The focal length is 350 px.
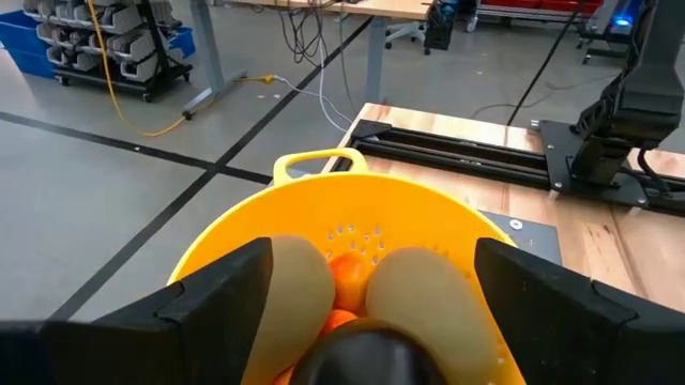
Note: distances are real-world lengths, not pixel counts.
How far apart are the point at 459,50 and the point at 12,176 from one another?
3.582 m

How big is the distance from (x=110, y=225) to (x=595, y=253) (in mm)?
1859

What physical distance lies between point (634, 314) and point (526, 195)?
509 mm

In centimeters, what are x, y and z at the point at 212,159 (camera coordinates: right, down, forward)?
(-77.1, -20.9, 200.7)

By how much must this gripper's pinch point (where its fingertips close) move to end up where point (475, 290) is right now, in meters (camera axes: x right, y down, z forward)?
(0.050, 0.025, 0.050)

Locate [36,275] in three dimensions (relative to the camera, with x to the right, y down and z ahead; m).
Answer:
(-1.271, 0.328, 1.413)

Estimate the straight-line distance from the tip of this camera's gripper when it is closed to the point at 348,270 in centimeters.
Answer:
7.7

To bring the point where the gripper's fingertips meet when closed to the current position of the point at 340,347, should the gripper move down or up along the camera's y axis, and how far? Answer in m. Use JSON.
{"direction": "down", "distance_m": 0.026}

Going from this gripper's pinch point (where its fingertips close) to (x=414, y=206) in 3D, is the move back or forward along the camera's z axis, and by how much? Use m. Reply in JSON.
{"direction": "forward", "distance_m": 0.078}

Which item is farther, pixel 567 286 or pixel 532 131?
pixel 532 131

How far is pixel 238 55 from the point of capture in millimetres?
3166

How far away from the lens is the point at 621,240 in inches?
17.80

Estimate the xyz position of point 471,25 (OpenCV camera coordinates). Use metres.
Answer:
(1.396, -1.891, 3.808)

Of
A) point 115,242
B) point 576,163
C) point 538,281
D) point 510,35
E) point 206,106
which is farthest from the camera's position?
point 510,35

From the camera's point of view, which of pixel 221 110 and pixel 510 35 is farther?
pixel 510 35

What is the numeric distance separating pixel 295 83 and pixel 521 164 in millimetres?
2446

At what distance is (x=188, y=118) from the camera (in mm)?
2339

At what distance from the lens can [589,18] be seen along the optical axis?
360.2 centimetres

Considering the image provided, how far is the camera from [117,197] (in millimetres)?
1763

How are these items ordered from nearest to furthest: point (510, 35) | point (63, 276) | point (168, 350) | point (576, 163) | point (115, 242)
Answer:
point (168, 350), point (576, 163), point (63, 276), point (115, 242), point (510, 35)

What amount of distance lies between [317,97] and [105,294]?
183.1 cm

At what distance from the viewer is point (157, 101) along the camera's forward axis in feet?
8.254

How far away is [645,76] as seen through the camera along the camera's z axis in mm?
417

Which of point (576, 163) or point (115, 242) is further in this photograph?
point (115, 242)

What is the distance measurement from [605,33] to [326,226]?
4.400m

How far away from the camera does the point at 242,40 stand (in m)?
3.474

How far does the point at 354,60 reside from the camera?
310.8 cm
